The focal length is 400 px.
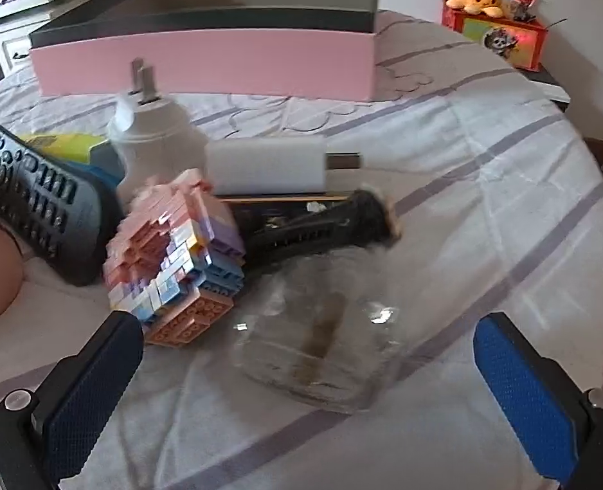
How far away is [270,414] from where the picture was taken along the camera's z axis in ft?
0.357

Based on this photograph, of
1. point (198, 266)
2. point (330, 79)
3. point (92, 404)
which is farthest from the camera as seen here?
point (330, 79)

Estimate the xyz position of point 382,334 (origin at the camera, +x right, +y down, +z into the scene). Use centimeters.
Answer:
(2.7, 3.0, 12.8)

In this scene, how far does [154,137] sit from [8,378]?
4.46 inches

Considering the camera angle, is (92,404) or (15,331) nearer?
(92,404)

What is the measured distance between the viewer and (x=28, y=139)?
0.204m

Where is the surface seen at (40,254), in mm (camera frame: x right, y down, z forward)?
(-116, 7, 149)

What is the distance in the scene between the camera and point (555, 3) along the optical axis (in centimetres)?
100.3

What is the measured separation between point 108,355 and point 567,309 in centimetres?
15.6

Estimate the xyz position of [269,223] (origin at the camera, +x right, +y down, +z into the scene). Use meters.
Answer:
(-0.012, -0.008, 0.142)

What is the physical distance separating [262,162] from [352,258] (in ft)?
0.170

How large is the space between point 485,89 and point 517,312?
191 millimetres

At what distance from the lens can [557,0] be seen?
3.263 feet

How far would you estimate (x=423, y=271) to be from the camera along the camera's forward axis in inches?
5.72

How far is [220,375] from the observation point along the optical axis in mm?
118

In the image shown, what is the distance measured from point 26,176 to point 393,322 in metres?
0.177

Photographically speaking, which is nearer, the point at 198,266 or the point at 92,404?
the point at 92,404

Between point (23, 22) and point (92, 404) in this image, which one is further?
point (23, 22)

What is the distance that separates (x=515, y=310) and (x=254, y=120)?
0.174m

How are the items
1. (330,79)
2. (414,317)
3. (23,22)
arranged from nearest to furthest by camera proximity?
1. (414,317)
2. (330,79)
3. (23,22)

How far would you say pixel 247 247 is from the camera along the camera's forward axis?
0.437 ft

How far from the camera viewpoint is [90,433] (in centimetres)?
7.4

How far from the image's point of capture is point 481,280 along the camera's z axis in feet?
0.461
